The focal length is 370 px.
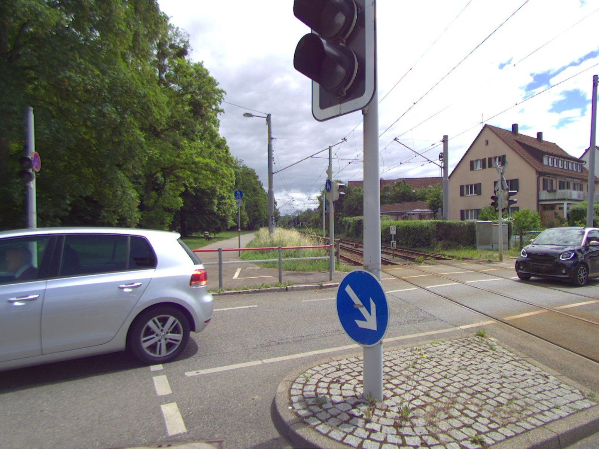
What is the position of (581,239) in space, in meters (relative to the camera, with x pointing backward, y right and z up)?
(-9.94, 7.82, -0.40)

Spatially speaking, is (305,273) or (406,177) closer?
(305,273)

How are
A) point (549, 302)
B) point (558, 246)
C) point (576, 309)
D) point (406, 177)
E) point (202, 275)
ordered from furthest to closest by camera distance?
point (406, 177) → point (558, 246) → point (549, 302) → point (576, 309) → point (202, 275)

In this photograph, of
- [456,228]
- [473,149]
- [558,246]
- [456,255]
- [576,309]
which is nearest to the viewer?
[576,309]

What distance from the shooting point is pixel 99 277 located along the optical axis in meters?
3.80

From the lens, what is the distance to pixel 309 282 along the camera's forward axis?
9.69m

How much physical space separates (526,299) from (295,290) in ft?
16.3

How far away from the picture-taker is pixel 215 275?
14.6 ft

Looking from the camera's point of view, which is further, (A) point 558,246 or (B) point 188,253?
(A) point 558,246

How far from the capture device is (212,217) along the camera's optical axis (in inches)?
1507

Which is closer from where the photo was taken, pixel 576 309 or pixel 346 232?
pixel 576 309

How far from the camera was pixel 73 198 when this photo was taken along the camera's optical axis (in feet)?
90.3

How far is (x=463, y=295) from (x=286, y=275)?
4.75 m

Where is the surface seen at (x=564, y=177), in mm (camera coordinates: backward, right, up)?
(-41492, 30617, 5143)

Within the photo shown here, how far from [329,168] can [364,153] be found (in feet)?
31.0

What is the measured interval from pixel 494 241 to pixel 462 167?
2680 cm

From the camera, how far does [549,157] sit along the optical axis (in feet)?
134

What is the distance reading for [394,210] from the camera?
4383cm

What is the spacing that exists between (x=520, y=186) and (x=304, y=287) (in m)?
37.3

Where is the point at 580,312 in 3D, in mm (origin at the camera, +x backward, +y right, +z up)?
(-6286, 4931, -1483)

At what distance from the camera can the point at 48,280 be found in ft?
11.8

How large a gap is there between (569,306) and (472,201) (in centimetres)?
3923

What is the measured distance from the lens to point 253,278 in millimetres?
9990
